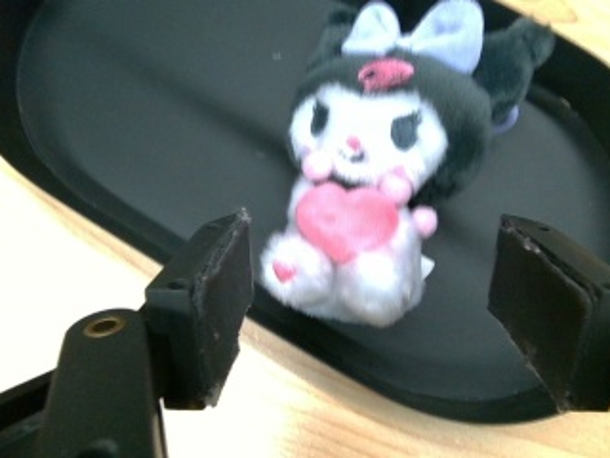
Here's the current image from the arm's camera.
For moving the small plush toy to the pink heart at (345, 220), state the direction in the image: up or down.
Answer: down
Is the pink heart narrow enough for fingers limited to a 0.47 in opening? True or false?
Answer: false
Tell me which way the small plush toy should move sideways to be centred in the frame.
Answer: left
